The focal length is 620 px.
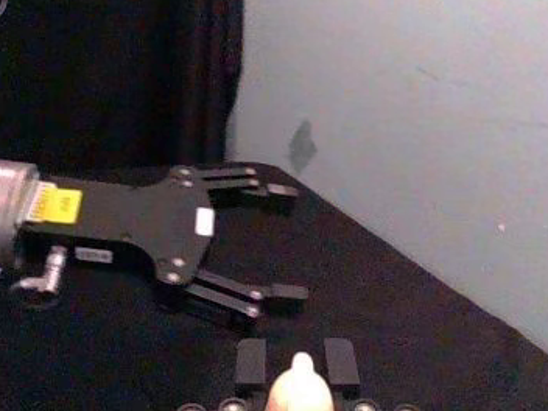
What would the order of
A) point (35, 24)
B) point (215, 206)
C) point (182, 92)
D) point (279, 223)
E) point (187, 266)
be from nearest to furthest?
point (187, 266)
point (215, 206)
point (279, 223)
point (35, 24)
point (182, 92)

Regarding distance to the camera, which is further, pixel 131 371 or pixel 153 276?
pixel 131 371

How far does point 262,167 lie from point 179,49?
0.797 feet

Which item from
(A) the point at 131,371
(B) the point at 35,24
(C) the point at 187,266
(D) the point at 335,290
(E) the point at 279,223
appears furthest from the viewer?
(B) the point at 35,24

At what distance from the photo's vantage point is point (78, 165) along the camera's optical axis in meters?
0.973

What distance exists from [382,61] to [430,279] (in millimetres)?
229

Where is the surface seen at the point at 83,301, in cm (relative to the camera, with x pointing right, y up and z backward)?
(-15.2, -7.6, -49.2)

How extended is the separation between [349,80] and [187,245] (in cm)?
43.0

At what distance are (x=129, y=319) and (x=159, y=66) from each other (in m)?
0.587

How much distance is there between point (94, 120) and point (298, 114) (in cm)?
35.1

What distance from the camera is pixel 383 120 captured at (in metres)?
0.646

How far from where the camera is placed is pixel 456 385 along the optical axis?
436mm

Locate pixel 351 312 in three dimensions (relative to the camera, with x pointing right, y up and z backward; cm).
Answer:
(6.3, -8.8, -51.6)

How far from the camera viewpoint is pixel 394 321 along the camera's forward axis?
0.508 m

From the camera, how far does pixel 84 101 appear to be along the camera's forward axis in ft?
3.074

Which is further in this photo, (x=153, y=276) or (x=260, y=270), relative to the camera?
(x=260, y=270)

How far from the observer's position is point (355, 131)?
0.695 metres

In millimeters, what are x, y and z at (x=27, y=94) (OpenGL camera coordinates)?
(-367, 166, -895)

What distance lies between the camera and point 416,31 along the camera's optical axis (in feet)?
1.918

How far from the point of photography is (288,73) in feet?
2.679

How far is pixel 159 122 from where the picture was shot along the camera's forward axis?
1.005 meters

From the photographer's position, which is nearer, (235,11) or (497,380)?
(497,380)

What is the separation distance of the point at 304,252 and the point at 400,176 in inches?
5.03
